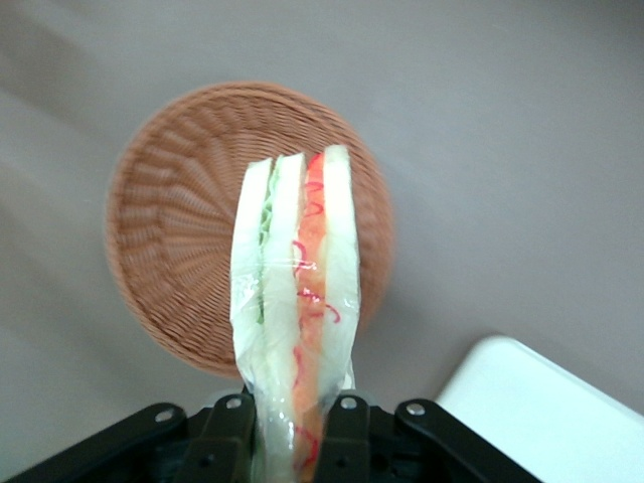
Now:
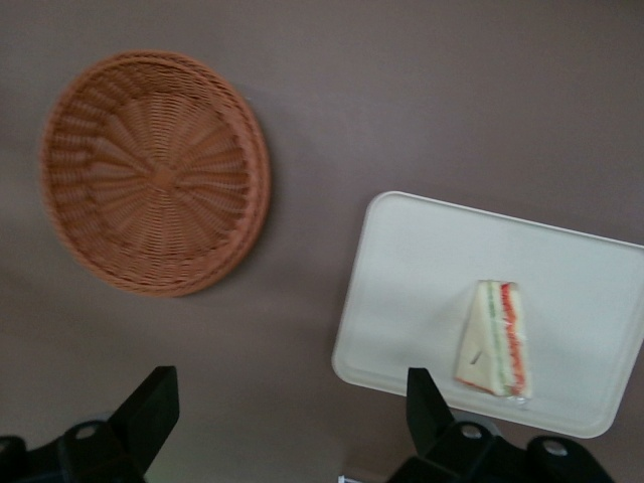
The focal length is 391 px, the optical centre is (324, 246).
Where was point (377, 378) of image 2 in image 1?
out of view
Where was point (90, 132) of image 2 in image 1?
[184, 151]
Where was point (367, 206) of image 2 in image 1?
[475, 342]
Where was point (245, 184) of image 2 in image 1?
hidden
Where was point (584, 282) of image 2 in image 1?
out of view
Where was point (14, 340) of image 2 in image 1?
[21, 342]
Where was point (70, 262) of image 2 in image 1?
[111, 281]
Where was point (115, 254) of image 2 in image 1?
[166, 297]
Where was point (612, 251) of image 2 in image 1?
out of view
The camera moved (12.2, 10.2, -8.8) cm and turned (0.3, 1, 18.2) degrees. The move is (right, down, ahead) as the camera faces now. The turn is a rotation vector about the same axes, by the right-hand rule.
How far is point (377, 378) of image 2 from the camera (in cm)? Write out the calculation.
In image 1: out of view, so can't triangulate
Depth ≈ 53.5 cm
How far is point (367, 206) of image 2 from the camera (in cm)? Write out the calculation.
In image 1: (475, 342)
Lens distortion: small
Corrected for the turn = (475, 342) rotated by (-0.3, -1, -18.2) degrees = (490, 293)
Shift in x = 490 − 367 = 123 px
Pixels from centre = 490 − 324 = 166 px
Depth = (focal length × move right − pixels from centre × move ahead) / shift = (391 × 12.2 − 166 × (-8.8)) / 123 = (4770.2 − (-1460.8)) / 123 = 6231 / 123 = 50.7 cm
